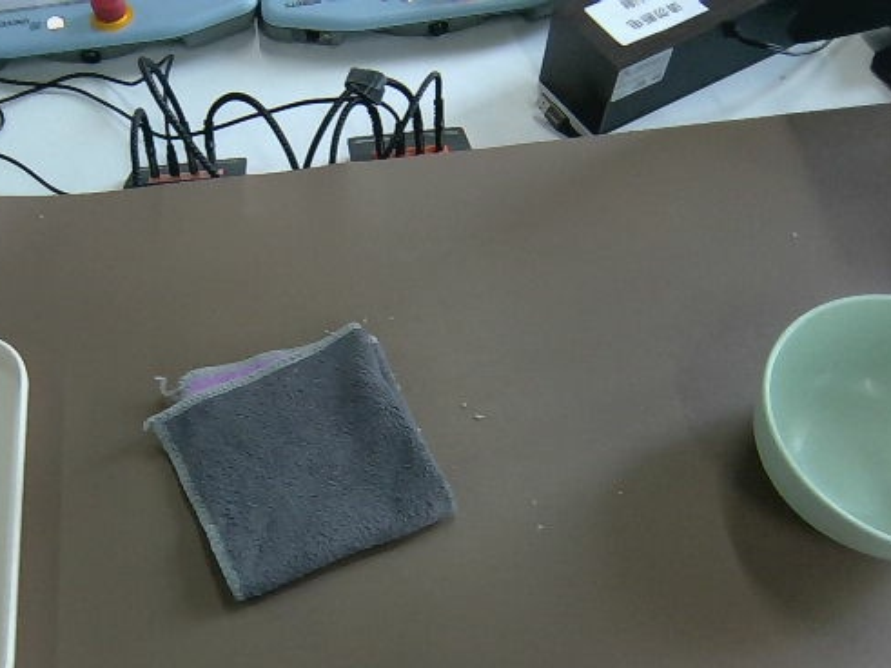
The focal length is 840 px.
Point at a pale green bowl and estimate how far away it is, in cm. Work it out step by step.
Pixel: (826, 422)
Edges: (828, 304), (828, 534)
Size in the image = 534 - 304 = 230 px
True size ≈ 11.3 cm
Distance = focal length · true size / size in the image = 840 · 11.3 / 230 = 41.3 cm
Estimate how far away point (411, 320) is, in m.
0.483
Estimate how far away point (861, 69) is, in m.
0.696
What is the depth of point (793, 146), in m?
0.526
